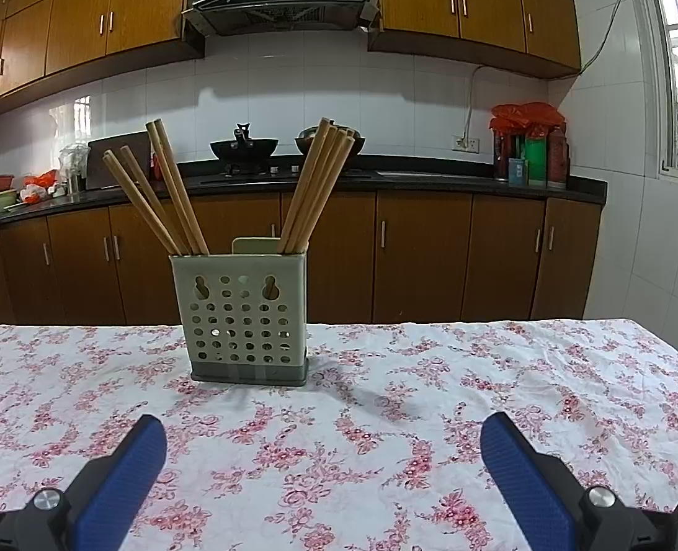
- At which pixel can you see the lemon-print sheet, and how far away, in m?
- I can't spot any lemon-print sheet.
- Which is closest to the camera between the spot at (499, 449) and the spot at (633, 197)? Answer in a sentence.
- Of the spot at (499, 449) and the spot at (633, 197), the lower depth value goes to the spot at (499, 449).
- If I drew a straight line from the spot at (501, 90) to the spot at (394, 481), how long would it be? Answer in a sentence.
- The distance separating the spot at (501, 90) and the spot at (394, 481) is roughly 2.28 m.
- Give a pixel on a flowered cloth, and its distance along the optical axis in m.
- (389, 498), 0.24 m
